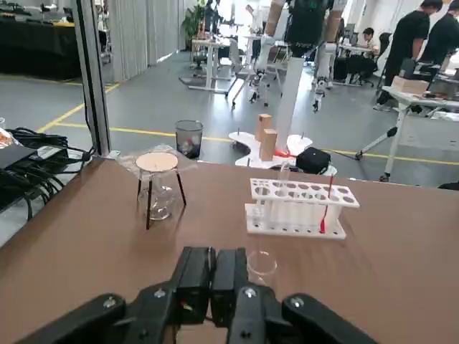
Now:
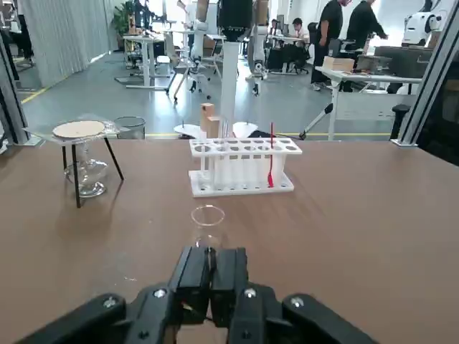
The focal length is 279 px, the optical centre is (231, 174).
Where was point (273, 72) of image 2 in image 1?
[335, 82]
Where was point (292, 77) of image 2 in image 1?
[355, 88]
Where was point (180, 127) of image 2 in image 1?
[235, 134]
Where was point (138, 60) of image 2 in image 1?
[203, 61]
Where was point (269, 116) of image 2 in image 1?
[325, 132]
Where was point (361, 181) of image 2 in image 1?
[419, 238]
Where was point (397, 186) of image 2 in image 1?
out of view
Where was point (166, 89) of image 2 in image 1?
[226, 93]
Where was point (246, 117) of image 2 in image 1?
[302, 130]
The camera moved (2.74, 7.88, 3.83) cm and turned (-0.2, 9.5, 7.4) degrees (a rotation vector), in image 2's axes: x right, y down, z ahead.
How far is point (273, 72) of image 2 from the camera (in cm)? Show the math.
Match in image 1: (335, 82)
Lens distortion: small
Without the rotation = (335, 82) rotated by (0.2, -9.5, -7.4) degrees = (273, 76)
Shift in y = 76 − 72 = 4 px, too small to triangulate
Depth ≈ 681.8 cm
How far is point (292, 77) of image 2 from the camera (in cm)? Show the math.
Match in image 1: (355, 88)
Lens distortion: small
Without the rotation = (355, 88) rotated by (0.2, -9.5, -7.4) degrees = (292, 80)
Shift in y = 80 − 77 = 3 px, too small to triangulate
Depth ≈ 638.9 cm
